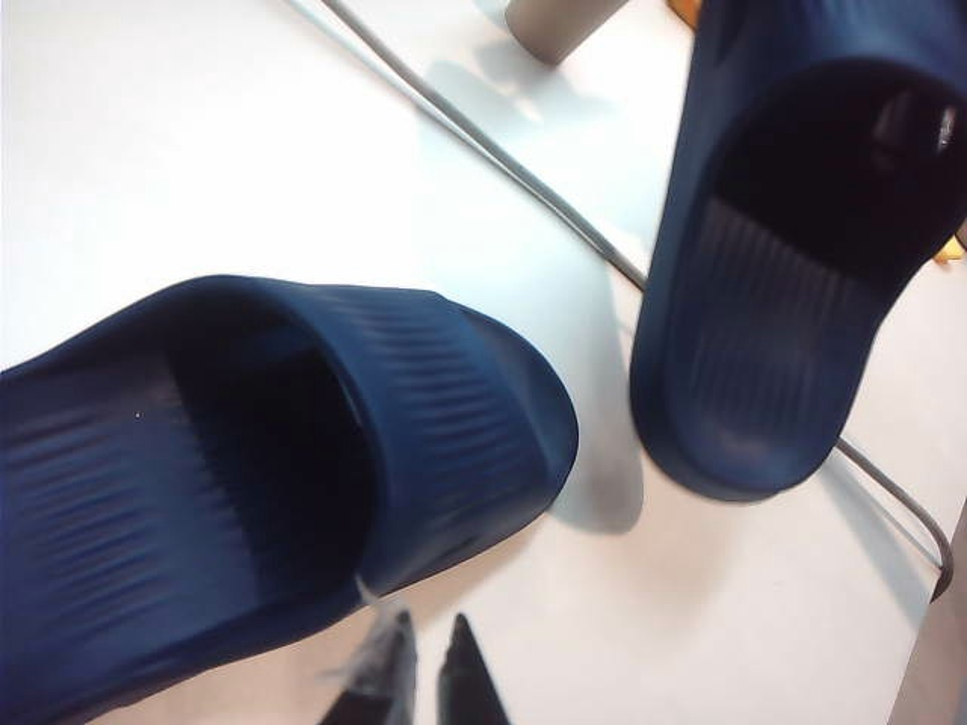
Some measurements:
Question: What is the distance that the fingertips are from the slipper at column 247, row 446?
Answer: Close to 14.4 cm.

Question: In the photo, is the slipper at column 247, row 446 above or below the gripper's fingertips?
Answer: The slipper at column 247, row 446 appears above the gripper's fingertips in the photo.

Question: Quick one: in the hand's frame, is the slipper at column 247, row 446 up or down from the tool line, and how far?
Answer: Shift 5.0 cm down.

